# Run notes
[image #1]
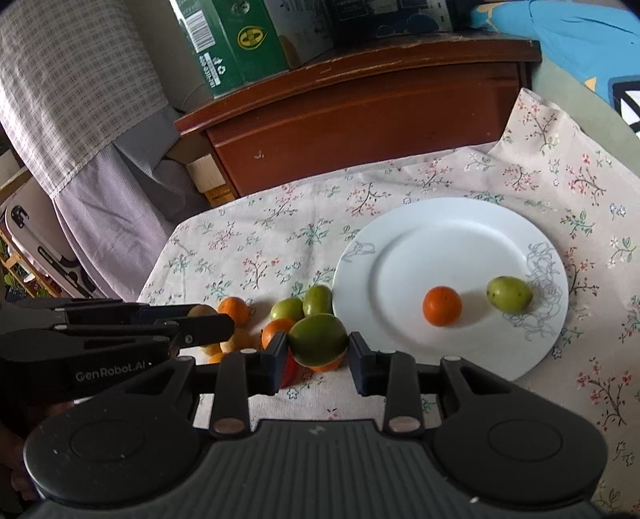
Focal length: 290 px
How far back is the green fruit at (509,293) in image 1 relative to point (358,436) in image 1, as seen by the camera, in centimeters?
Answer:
12.6 centimetres
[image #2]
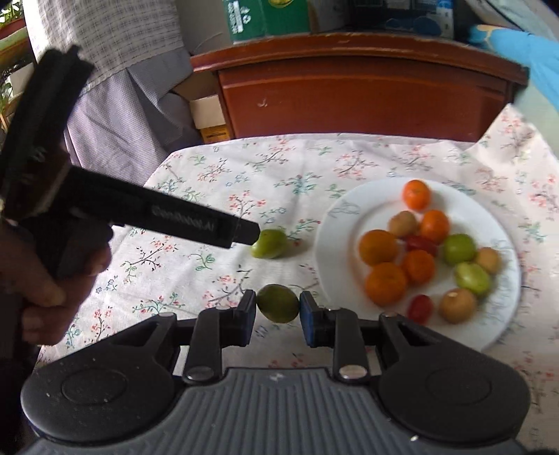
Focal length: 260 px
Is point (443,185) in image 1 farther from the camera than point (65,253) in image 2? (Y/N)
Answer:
Y
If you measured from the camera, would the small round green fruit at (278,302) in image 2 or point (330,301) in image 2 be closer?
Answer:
the small round green fruit at (278,302) in image 2
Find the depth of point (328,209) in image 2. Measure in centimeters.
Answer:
25.4 centimetres
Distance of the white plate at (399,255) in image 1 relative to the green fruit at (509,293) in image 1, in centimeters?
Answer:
11.2 centimetres
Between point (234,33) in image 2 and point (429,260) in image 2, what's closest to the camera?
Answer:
point (429,260) in image 2
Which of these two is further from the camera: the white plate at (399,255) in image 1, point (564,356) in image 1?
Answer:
the white plate at (399,255) in image 1
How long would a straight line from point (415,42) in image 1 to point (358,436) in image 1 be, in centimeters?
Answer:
37.0 centimetres
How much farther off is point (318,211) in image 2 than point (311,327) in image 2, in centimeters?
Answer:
18.3 centimetres
